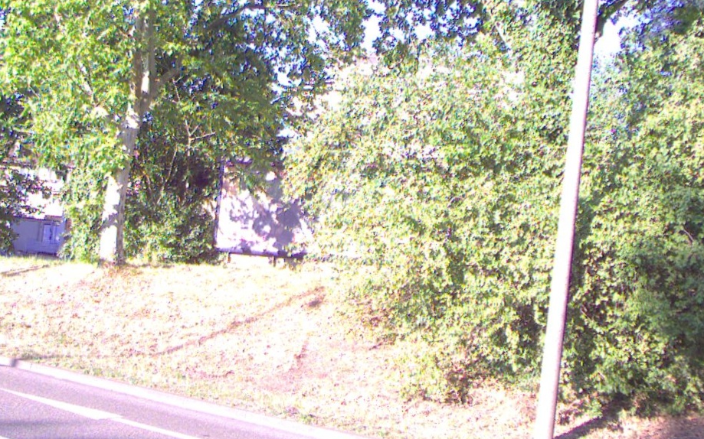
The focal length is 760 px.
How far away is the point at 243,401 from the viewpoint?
1016 cm

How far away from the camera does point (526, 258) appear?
10257 millimetres

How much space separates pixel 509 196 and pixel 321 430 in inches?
170

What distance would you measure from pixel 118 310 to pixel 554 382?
9778mm

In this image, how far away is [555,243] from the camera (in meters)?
10.1

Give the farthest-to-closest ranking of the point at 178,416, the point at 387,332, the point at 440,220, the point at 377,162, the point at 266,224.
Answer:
the point at 266,224
the point at 387,332
the point at 377,162
the point at 440,220
the point at 178,416

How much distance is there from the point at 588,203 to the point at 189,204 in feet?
54.1

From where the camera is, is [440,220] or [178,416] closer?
[178,416]

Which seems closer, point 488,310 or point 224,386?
point 488,310

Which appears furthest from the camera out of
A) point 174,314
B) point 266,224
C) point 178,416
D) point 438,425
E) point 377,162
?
point 266,224

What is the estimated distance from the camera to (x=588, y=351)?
1042 cm

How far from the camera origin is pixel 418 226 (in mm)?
10853

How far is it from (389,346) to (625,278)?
15.3ft

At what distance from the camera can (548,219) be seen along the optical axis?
10.5 metres

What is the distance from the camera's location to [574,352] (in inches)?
480

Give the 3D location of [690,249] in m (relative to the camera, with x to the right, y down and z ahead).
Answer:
(4.06, 0.38, 9.91)

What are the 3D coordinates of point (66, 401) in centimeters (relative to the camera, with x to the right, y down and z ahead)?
(-355, 216, 888)

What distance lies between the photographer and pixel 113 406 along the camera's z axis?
29.8ft

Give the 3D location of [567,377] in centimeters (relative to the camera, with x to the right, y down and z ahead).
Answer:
(281, 203, 1036)

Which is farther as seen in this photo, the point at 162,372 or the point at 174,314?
the point at 174,314

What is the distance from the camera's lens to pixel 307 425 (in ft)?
30.1

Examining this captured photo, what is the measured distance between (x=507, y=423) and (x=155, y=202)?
638 inches

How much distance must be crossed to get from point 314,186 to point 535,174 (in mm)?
4081
